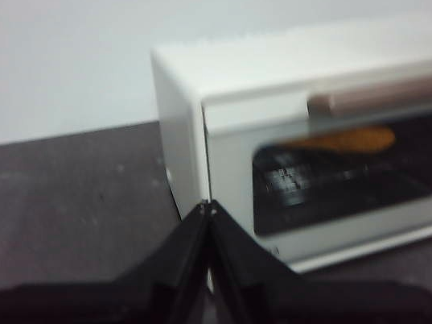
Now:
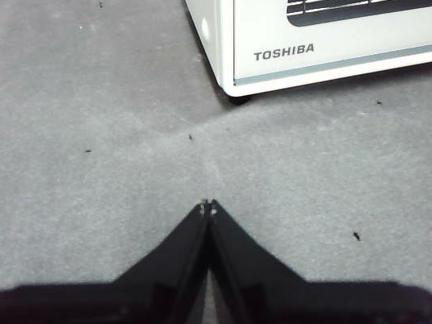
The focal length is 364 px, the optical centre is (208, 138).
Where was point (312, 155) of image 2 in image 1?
out of view
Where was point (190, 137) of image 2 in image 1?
out of view
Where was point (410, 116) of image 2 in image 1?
hidden
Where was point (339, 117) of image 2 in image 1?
hidden
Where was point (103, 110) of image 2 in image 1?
hidden
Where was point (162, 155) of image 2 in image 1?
out of view
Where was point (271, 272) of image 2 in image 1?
on the gripper
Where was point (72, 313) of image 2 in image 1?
on the gripper
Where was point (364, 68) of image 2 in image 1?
[321, 260]
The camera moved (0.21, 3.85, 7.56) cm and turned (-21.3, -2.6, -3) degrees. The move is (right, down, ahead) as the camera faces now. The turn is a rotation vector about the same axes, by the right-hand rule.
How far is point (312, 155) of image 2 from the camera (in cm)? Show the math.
In image 1: out of view, so can't triangulate
Depth: about 24.5 cm
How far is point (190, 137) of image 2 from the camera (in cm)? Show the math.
In image 1: out of view, so can't triangulate
Depth: about 26.2 cm
